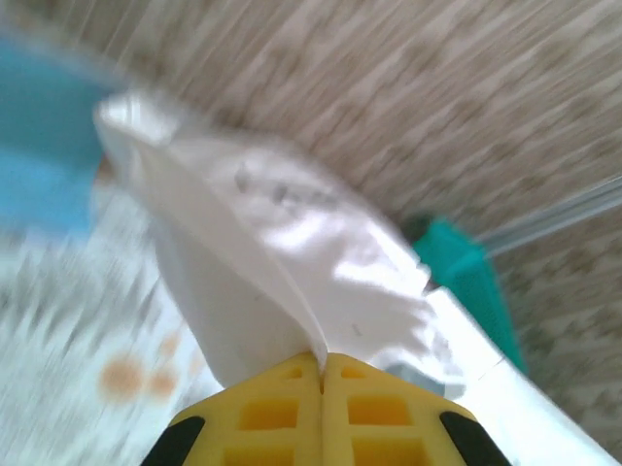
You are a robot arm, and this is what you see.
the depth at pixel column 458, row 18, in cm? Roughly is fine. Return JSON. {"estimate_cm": 50}
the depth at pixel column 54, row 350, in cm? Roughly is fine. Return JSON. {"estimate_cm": 33}
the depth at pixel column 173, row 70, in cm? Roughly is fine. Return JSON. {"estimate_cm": 55}
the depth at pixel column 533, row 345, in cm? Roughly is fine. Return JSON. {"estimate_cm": 83}
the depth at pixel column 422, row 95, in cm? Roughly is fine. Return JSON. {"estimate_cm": 60}
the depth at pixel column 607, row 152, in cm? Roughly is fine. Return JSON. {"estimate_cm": 72}
